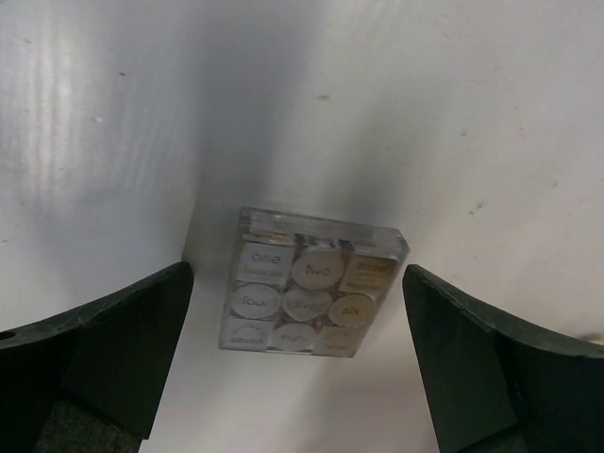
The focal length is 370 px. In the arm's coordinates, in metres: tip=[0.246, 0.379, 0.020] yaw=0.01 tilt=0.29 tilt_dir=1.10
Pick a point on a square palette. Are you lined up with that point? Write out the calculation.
Square palette: at (307, 297)
Where the gripper would land: (295, 271)
Gap right in the picture ≈ 0.003 m
Gap up in the picture ≈ -0.004 m
Picture right, in the arm's axes = (cos(yaw), sin(yaw)) = (cos(0.01), sin(0.01)) = (1.000, 0.010)
Picture up, in the arm's axes = (-sin(yaw), cos(yaw)) = (-0.010, 1.000)
Move = gap right × picture right + gap up × picture up = 0.003 × (1.000, 0.010) + (-0.004) × (-0.010, 1.000) = (0.003, -0.004) m
Goal = tip + move = (0.246, 0.379) + (0.003, -0.004) = (0.249, 0.375) m
Distance to move = √(0.003² + (-0.004)²) = 0.005 m
Lined up (within 0.02 m)? 0.005 < 0.02, so yes
